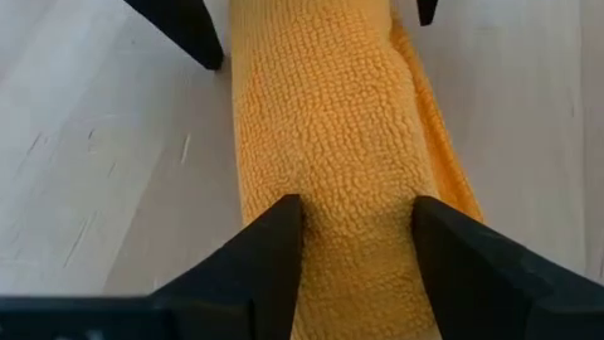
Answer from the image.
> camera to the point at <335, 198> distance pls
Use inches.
That's 4.3 in.
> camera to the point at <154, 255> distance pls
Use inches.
That's 5.4 in.
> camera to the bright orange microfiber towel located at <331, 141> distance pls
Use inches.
That's 4.5 in.
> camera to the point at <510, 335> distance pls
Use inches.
That's 2.3 in.
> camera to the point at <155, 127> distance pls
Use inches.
That's 6.2 in.
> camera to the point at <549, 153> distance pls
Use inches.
That's 5.0 in.
